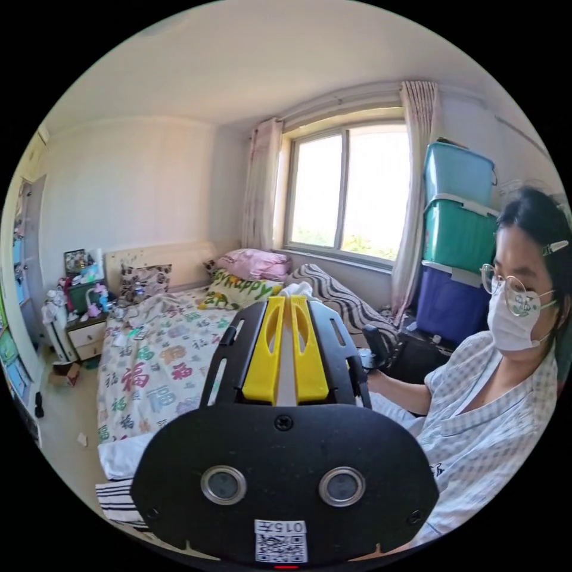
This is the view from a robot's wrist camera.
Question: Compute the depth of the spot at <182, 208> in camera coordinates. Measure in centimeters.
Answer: Roughly 183 cm.

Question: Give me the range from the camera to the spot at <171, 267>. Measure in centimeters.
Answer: I'd say 183 cm.

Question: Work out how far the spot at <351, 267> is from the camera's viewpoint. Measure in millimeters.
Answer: Estimated at 1597 mm.

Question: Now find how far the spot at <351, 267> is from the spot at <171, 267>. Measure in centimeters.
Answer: I'd say 216 cm.

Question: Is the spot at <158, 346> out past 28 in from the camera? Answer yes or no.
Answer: yes

